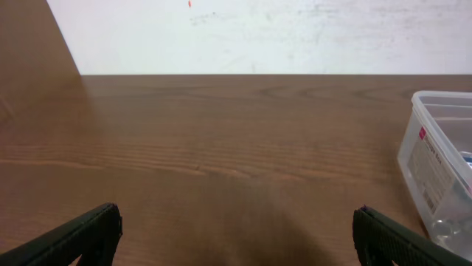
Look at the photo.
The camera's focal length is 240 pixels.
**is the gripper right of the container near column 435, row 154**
No

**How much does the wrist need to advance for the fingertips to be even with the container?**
0.124 meters

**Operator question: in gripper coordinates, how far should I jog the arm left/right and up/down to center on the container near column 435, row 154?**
Right 0.189 meters / down 0.044 meters

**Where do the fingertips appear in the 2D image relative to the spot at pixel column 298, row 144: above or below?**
Below

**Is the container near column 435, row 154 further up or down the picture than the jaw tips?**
Up

